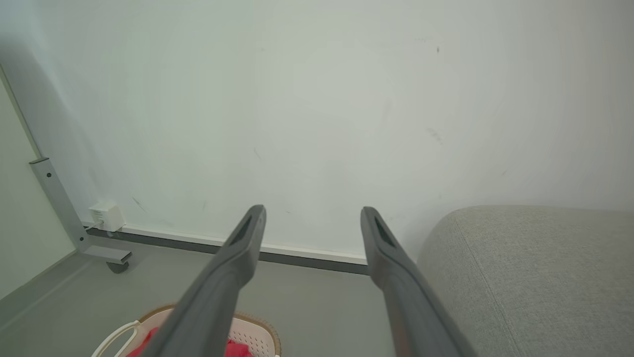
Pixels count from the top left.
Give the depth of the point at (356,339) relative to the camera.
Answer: 572mm
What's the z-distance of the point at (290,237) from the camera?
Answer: 754mm
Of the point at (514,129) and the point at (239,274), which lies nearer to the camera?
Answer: the point at (239,274)
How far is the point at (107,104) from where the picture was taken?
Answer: 672mm
